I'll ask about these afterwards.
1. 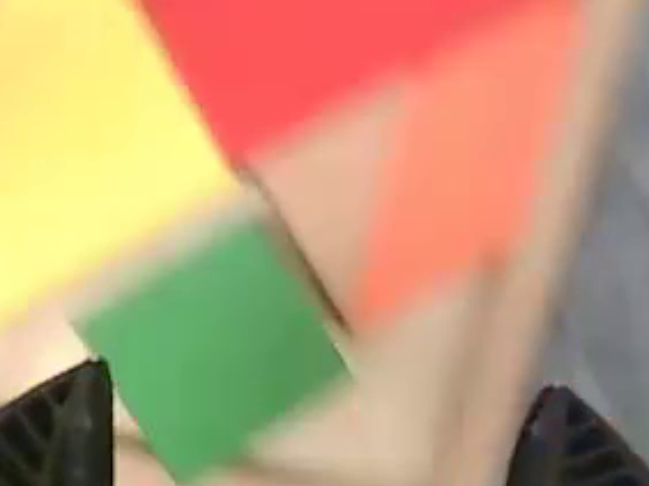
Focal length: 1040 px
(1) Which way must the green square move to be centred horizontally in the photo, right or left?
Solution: right
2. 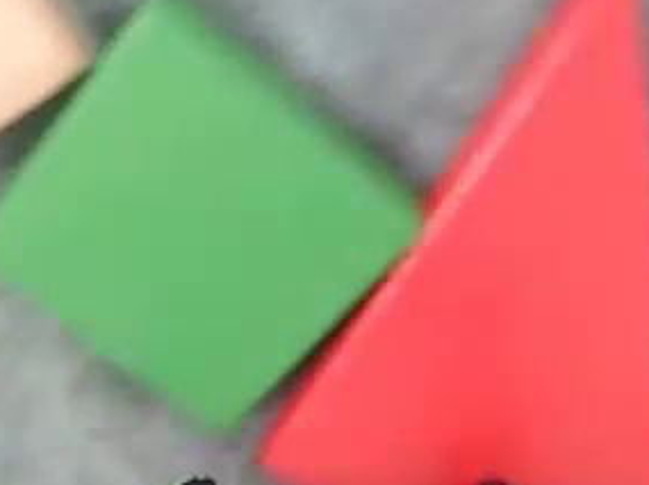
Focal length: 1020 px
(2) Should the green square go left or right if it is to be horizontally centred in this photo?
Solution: right
